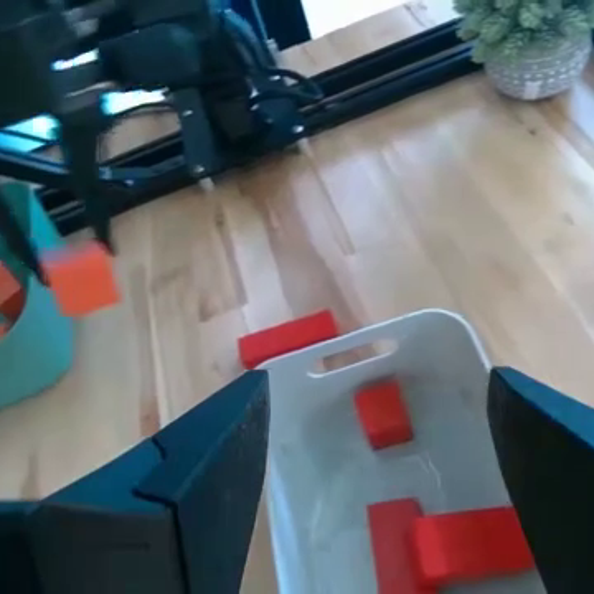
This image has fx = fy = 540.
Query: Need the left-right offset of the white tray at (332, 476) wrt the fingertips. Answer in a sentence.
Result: For the fingers to line up with the white tray at (332, 476), the hand should shift 0.011 m left.
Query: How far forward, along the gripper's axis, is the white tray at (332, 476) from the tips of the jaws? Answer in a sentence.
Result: To be level with the white tray at (332, 476), the gripper must still advance 0.188 m.
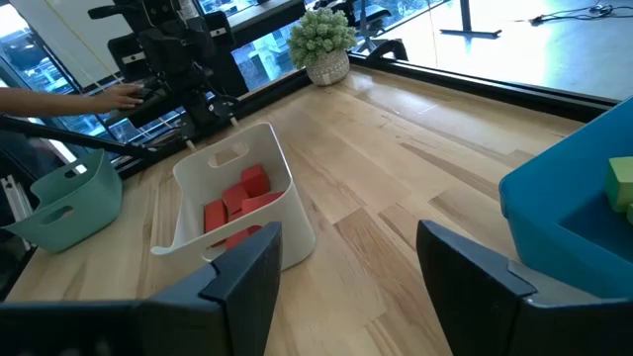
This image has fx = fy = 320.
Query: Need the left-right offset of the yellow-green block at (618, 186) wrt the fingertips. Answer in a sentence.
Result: For the fingers to line up with the yellow-green block at (618, 186), the hand should shift 0.199 m right.
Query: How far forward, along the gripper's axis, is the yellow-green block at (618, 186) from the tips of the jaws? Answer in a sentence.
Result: To be level with the yellow-green block at (618, 186), the gripper must still advance 0.113 m.
